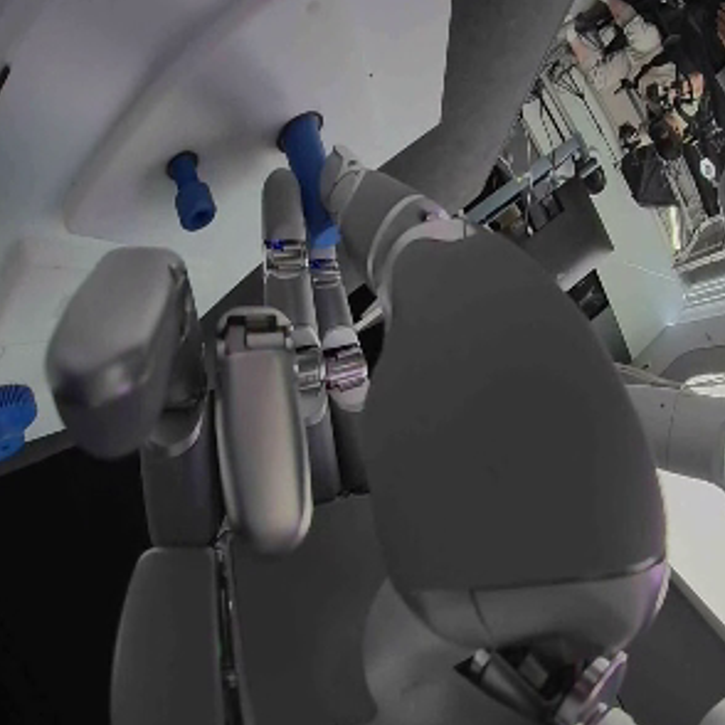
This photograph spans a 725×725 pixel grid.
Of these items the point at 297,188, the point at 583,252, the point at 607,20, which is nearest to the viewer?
the point at 297,188

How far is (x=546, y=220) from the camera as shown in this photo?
3.916 ft

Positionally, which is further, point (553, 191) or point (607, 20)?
point (607, 20)

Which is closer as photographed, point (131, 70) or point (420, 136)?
point (131, 70)

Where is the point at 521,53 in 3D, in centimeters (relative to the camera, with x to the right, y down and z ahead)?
(11.7, -18.2, 18.2)

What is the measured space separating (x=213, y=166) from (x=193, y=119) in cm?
2.6

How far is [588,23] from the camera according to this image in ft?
5.685

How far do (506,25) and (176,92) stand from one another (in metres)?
0.188

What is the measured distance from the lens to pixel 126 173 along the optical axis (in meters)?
0.089

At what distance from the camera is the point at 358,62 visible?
0.113m

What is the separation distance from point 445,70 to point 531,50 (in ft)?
0.333

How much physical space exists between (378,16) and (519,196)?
4.270ft

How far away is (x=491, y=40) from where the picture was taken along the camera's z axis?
6.04 inches

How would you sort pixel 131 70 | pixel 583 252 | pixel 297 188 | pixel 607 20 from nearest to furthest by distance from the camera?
pixel 131 70 → pixel 297 188 → pixel 583 252 → pixel 607 20

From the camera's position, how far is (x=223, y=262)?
198 millimetres

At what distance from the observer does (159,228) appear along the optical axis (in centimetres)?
12.5

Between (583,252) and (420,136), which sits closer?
(420,136)

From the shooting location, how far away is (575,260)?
46.55 inches

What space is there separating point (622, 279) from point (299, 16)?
12.290 feet

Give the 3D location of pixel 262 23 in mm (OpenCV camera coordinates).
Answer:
(-31, -77, 73)

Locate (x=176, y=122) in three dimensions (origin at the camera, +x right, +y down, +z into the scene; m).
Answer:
(-0.061, -0.058, 0.085)

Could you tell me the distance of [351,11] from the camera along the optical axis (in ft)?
0.287

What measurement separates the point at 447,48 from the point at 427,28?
3.4 cm
